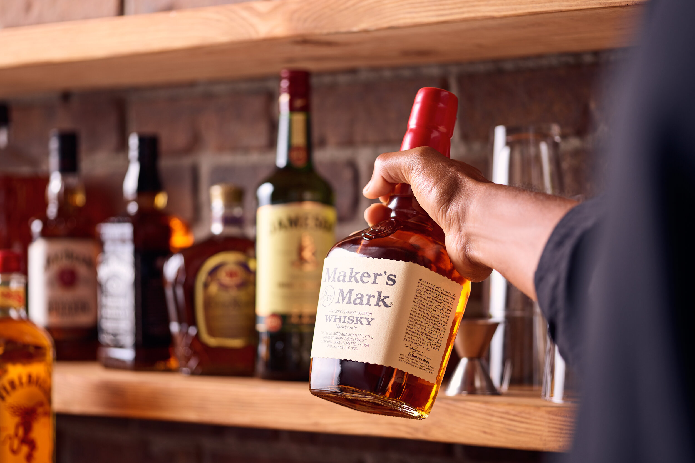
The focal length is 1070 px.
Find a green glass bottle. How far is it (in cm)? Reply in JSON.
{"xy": [291, 240], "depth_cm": 104.6}
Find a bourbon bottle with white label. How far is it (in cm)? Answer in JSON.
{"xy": [392, 295], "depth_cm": 80.3}
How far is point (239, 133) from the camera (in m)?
1.283
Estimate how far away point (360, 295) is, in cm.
80.8
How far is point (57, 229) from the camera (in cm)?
122.9
